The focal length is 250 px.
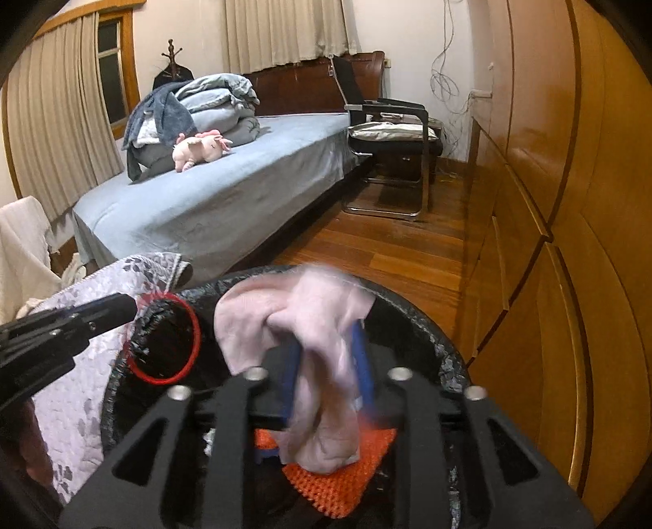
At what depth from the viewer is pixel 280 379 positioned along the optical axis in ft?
0.248

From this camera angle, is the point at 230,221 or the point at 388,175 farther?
the point at 388,175

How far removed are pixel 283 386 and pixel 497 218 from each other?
630 mm

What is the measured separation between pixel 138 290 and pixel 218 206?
521 mm

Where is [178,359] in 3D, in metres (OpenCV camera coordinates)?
(-0.175, 0.109, 0.242)

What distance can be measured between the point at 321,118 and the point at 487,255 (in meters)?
1.587

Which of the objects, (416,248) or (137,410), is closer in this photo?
(137,410)

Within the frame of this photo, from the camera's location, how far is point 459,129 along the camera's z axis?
5.157 ft

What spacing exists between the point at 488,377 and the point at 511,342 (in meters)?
0.080

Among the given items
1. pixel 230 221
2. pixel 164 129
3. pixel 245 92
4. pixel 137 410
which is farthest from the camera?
pixel 245 92

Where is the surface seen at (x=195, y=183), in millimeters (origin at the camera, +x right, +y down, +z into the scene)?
(-474, -299, 772)

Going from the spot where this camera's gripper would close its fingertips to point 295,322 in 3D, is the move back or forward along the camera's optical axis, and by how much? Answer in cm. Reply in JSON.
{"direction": "back", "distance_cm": 3.0}

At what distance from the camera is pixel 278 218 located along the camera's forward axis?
106.7 cm

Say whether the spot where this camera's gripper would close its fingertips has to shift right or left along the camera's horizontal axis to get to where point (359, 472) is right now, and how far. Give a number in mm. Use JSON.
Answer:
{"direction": "right", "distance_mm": 29}

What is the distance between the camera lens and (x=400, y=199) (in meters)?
1.526

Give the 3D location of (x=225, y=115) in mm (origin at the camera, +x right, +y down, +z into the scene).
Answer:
(-544, -812, 1078)

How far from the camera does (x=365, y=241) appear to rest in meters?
1.221

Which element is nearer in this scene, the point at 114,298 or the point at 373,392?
the point at 373,392

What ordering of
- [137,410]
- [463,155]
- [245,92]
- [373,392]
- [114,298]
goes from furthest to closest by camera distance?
[463,155], [245,92], [137,410], [114,298], [373,392]

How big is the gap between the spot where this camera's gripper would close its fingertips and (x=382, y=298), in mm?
136

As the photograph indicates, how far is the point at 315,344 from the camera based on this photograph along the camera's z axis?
0.304ft

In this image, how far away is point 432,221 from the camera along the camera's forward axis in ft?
4.327

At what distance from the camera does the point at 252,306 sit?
0.119 m

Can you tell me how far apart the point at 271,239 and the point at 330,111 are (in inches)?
61.28

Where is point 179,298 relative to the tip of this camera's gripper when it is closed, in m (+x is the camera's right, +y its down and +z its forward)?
(-0.171, -0.001, 0.119)

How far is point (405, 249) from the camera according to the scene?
45.40 inches

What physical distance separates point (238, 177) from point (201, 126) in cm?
59.5
